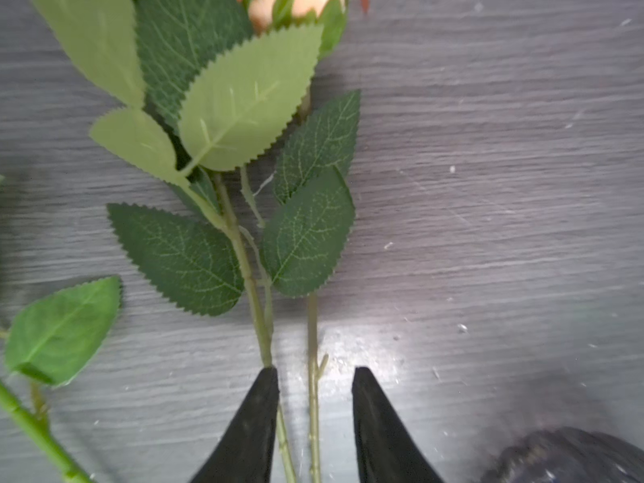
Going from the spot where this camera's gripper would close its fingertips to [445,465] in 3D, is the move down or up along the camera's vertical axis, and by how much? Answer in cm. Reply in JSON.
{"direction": "down", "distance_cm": 6.1}

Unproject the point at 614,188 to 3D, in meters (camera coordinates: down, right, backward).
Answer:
(-0.024, 0.137, -0.131)

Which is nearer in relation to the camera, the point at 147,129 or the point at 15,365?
the point at 147,129

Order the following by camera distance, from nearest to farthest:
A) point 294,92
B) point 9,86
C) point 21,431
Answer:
point 294,92, point 9,86, point 21,431

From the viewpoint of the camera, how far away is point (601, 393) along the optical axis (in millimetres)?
148

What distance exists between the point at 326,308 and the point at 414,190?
0.065 metres

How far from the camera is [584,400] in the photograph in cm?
14.8

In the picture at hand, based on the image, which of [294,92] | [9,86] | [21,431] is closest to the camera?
[294,92]

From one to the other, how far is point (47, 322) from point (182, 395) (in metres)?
0.064

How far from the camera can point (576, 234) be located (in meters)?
0.133

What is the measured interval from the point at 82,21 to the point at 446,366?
0.186 m

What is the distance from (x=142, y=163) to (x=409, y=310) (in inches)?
4.83

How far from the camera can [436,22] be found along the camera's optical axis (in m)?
0.113

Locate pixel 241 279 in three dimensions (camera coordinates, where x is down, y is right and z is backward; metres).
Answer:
(0.015, -0.035, -0.117)

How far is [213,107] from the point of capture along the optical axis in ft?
0.246

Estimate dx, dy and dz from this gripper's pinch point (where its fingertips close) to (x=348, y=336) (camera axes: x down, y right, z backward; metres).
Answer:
(-0.005, 0.017, -0.036)

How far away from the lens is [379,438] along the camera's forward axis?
66 mm

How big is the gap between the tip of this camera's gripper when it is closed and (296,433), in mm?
60

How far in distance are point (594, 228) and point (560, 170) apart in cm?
3.2

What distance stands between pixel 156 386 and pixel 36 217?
0.088m

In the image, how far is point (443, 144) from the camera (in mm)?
121

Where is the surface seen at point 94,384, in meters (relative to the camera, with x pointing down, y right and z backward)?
(0.063, -0.108, -0.126)

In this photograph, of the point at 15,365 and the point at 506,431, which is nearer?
the point at 15,365

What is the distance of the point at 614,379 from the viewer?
0.147 m

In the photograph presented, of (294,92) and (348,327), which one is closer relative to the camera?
(294,92)

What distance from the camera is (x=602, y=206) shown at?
0.132 meters

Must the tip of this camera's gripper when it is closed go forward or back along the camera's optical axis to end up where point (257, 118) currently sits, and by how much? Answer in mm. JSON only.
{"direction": "back", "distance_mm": 18}
